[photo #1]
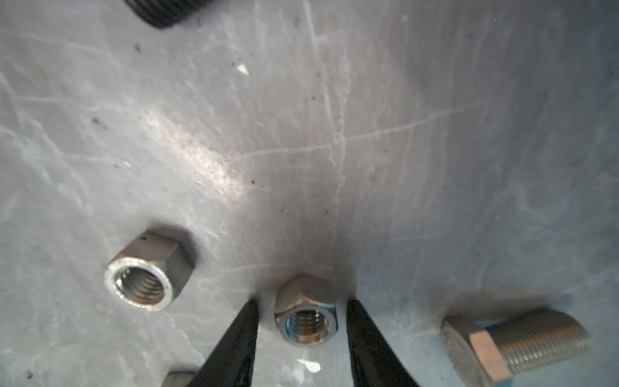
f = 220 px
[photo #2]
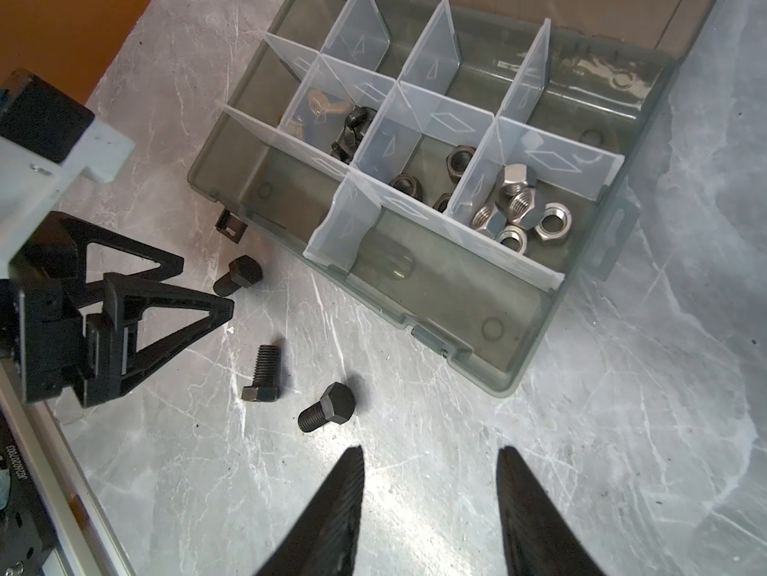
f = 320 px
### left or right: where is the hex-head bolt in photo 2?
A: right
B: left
B: left

